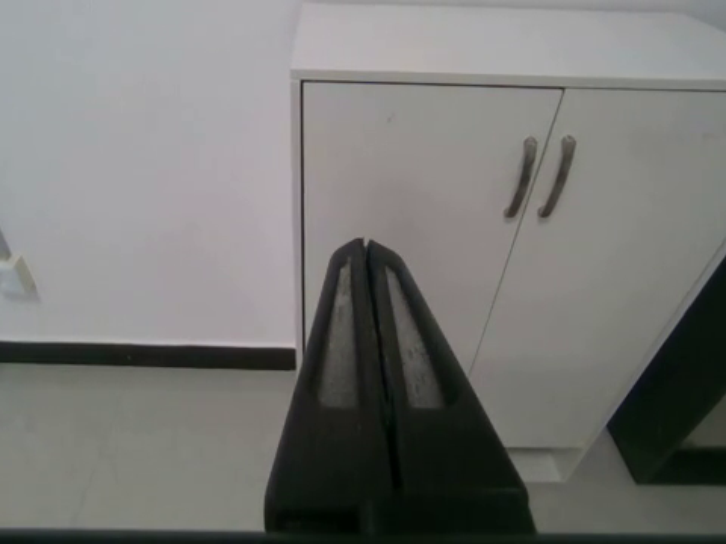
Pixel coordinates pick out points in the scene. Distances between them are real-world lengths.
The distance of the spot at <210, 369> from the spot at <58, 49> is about 774 millimeters.
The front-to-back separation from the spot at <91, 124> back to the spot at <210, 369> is 402 millimeters.
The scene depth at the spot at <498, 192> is 604 millimeters.
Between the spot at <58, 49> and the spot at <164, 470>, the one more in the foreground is the spot at <58, 49>.
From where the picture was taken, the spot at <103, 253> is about 994 millimeters away.
